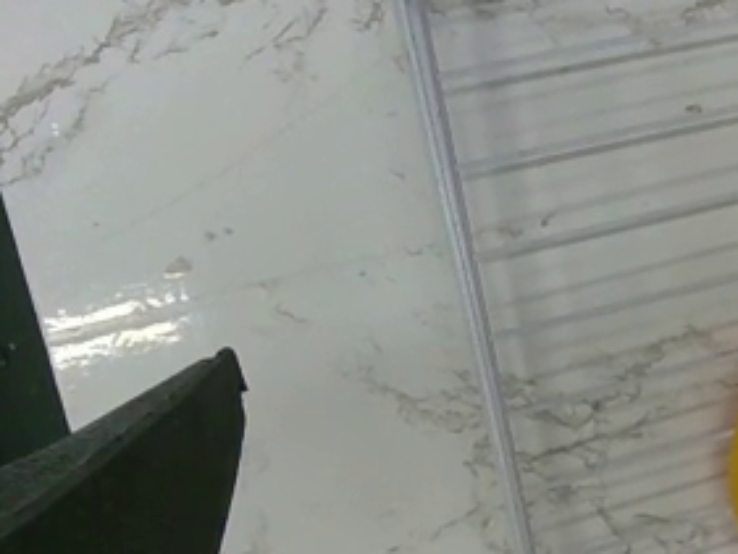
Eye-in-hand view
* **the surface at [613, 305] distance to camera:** 0.38m
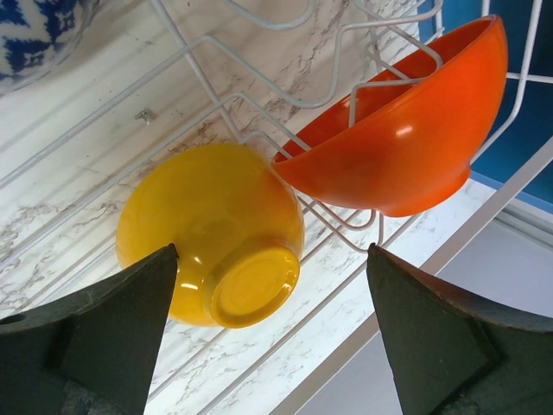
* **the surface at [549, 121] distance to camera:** 0.32m
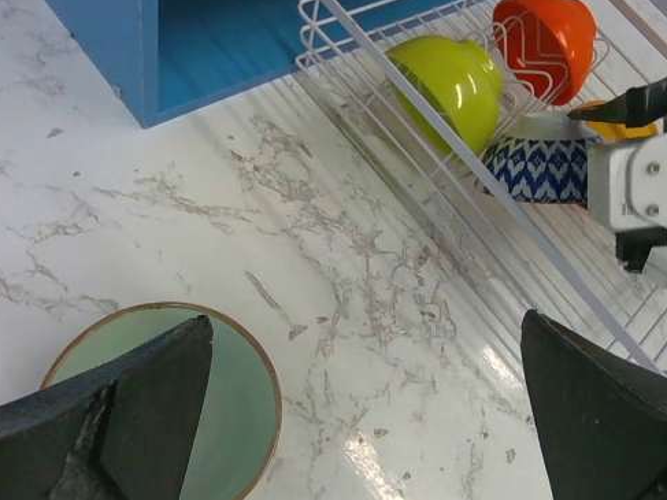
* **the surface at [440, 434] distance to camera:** 0.38m
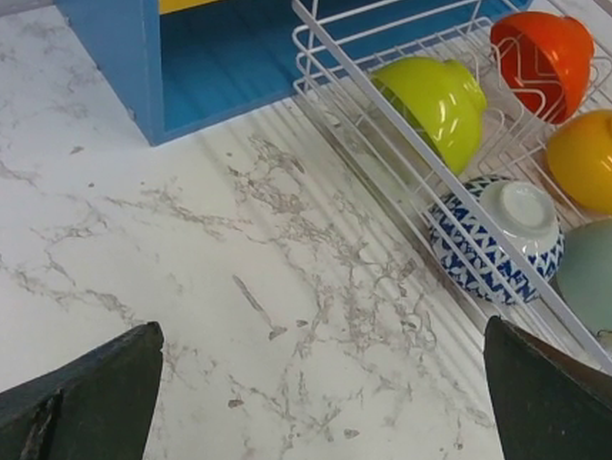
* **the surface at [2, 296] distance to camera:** 0.40m
